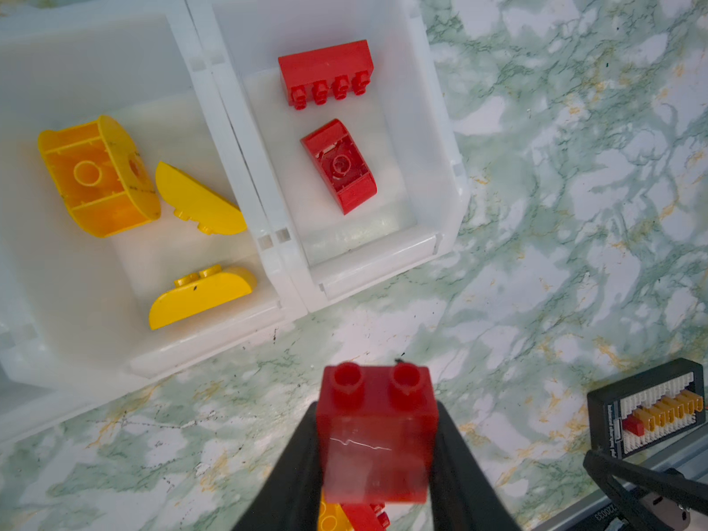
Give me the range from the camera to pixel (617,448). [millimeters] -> 301 mm
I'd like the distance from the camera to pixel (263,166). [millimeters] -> 156 mm
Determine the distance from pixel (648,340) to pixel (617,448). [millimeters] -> 116 mm
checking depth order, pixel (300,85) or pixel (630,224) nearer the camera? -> pixel (300,85)
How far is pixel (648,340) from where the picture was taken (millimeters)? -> 318 mm
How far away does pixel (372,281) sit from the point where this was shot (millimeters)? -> 221 mm
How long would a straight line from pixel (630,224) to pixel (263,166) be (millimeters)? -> 371 mm
